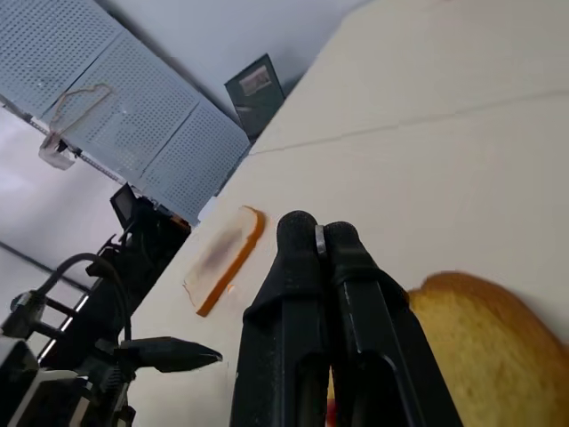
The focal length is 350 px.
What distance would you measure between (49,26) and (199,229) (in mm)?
1130

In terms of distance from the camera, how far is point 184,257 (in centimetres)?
56.4

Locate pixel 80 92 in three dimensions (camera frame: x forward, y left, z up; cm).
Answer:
(125.9, 73.1, 45.0)

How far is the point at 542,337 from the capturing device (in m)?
0.13

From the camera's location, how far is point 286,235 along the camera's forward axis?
9.1 centimetres

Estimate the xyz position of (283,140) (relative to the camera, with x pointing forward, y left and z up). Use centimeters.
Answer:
(56.0, -0.4, 11.9)

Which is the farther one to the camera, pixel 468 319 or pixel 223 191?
pixel 223 191

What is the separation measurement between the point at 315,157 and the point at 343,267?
368 mm

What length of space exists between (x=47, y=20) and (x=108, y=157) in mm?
500

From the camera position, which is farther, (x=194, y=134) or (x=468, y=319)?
(x=194, y=134)

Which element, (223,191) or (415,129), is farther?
(223,191)

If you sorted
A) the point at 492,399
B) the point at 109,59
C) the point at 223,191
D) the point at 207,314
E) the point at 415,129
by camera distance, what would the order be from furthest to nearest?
1. the point at 109,59
2. the point at 223,191
3. the point at 207,314
4. the point at 415,129
5. the point at 492,399

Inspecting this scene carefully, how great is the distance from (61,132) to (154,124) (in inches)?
12.78

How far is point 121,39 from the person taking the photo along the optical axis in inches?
51.36

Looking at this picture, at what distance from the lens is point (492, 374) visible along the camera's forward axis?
13.6 centimetres

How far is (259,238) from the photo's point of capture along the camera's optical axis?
0.41 m

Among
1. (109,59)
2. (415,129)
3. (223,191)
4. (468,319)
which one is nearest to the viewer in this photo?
(468,319)

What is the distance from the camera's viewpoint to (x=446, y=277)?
176 millimetres

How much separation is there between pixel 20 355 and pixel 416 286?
8.88 inches

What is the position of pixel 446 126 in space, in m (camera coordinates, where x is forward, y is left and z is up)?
(0.280, -0.134, 0.071)

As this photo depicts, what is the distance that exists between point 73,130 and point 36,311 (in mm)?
1260

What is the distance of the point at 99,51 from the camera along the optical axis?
127.3 centimetres

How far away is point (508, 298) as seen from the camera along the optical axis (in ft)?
0.49
